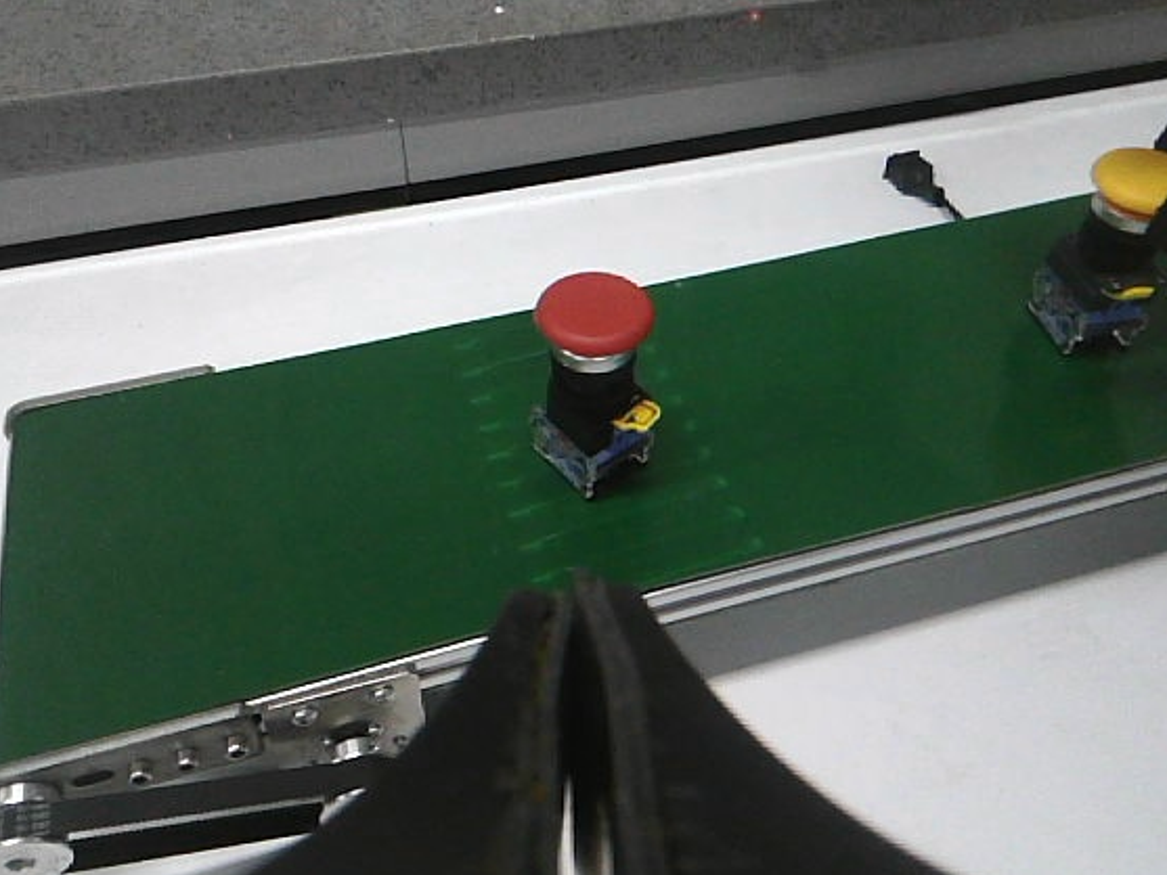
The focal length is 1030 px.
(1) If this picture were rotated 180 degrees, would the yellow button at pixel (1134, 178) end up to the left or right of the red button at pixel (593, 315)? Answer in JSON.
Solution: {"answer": "left"}
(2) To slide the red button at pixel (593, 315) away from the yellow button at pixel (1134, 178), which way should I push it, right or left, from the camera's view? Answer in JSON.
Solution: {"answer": "left"}
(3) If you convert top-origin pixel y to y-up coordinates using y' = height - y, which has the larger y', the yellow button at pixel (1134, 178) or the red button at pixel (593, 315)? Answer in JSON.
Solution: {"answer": "the yellow button"}
